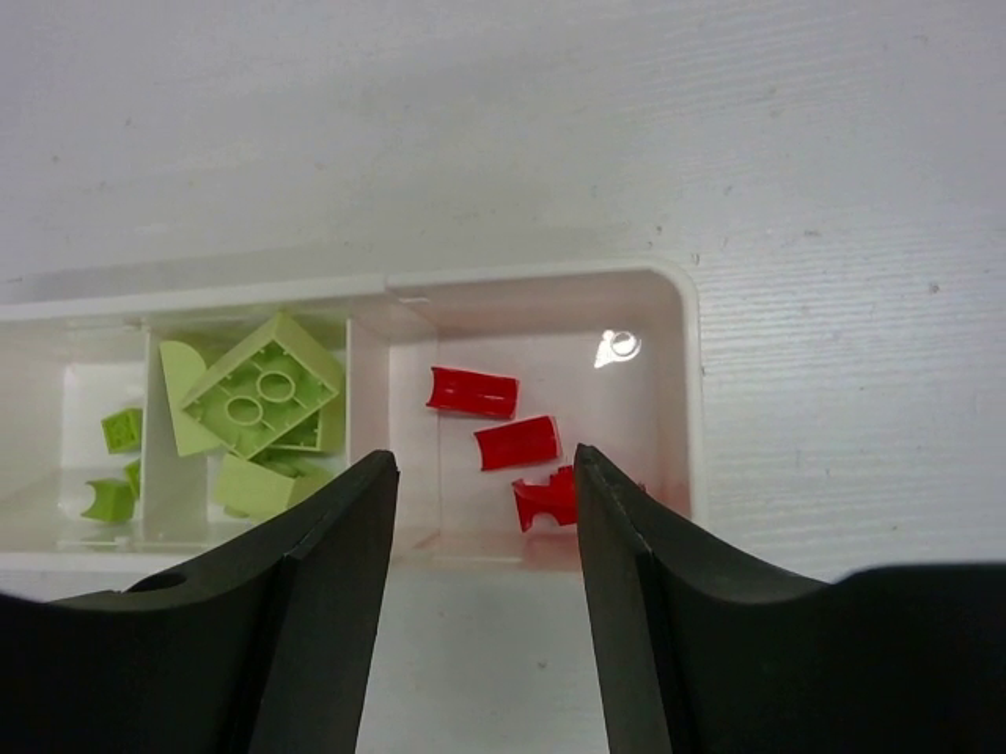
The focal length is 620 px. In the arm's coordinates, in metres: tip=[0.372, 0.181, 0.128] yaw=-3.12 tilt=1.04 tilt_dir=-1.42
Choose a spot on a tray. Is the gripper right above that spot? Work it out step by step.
Tray: pixel (690, 395)
Where the gripper would land: (544, 466)
Error right in the image ≈ 0.051 m
Error up in the image ≈ 0.019 m
Image right, in the arm's axes = (cos(yaw), sin(yaw)) = (cos(-3.12), sin(-3.12)) = (-1.000, -0.022)
Image up, in the arm's axes = (-sin(yaw), cos(yaw)) = (0.022, -1.000)
Move = error right × image right + error up × image up = 0.051 × (-1.000, -0.022) + 0.019 × (0.022, -1.000) = (-0.051, -0.020) m
Target = tip + move = (0.372, 0.181) + (-0.051, -0.020) = (0.321, 0.161) m
Length of the move = √((-0.051)² + (-0.020)²) = 0.055 m
Lined up (within 0.02 m)? 0.055 ≥ 0.02, so no
